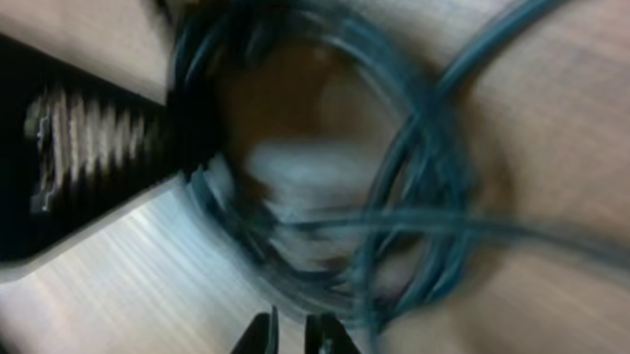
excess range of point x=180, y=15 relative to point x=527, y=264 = 54mm
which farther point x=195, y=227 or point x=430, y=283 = Point x=195, y=227
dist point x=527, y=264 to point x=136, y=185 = 117mm
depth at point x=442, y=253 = 127mm
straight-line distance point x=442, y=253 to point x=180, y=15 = 130mm
